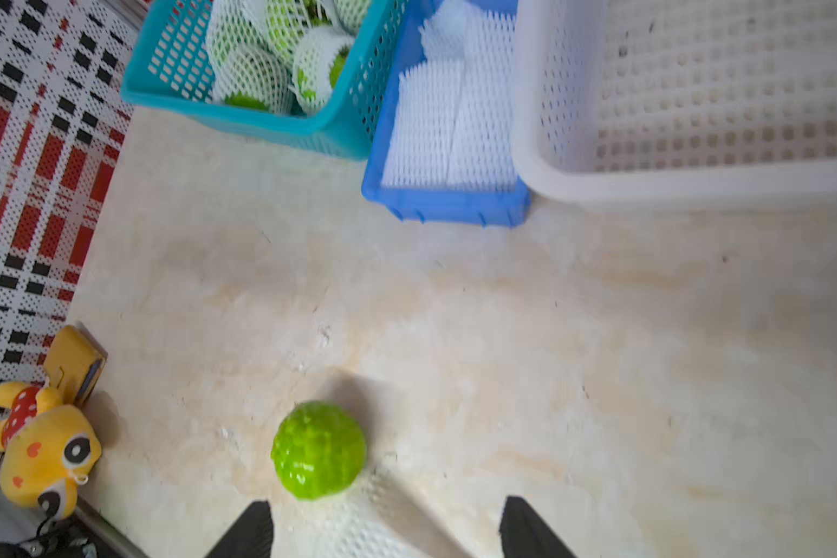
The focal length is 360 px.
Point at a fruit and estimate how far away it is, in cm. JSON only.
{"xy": [320, 441], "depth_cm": 28.0}
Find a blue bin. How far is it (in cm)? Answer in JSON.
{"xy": [482, 208], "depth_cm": 26.6}
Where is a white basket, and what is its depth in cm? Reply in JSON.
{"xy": [696, 102], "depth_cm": 26.3}
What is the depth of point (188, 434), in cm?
42.9
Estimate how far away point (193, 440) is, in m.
0.425
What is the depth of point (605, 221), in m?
0.280
